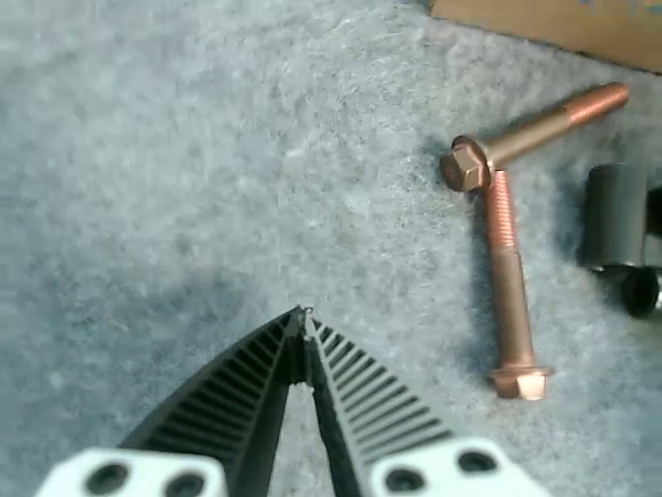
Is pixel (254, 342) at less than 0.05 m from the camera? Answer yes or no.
no
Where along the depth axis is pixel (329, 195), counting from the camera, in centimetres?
Around 16.0 cm.
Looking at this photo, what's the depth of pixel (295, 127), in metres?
It's about 0.165 m away.
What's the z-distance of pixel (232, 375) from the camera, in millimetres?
100 mm or so.
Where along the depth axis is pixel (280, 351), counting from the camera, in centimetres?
11.1 cm.
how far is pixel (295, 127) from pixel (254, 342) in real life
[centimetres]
About 8.4 cm apart.
